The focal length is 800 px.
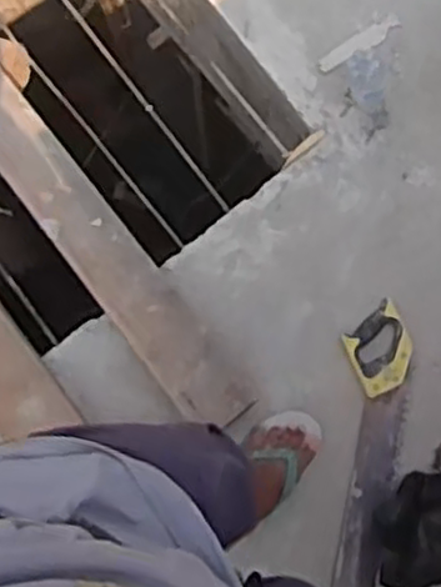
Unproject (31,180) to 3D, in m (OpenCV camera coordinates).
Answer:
(-0.336, -0.206, 1.454)

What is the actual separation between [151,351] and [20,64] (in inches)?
28.96

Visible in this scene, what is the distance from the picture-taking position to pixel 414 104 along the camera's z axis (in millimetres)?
1482

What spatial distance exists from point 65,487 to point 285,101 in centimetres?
113.9

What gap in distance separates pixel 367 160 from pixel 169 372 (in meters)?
0.527

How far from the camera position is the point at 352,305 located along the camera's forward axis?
57.11 inches

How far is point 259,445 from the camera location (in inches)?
56.15

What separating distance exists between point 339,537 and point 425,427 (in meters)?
0.231

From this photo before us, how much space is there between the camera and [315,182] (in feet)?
4.883

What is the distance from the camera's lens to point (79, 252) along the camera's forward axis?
1.461 m

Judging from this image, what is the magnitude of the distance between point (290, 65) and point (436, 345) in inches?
23.69

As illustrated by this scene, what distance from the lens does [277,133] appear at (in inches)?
63.70

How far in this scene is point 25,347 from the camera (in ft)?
4.623

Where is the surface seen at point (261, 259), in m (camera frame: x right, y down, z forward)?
(0.076, -0.066, 1.476)

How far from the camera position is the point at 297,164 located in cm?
150.3

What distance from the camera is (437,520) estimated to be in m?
1.369

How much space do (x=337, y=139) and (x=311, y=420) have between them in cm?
51.0

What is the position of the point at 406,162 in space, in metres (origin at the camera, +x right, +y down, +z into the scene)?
(0.351, -0.245, 1.477)
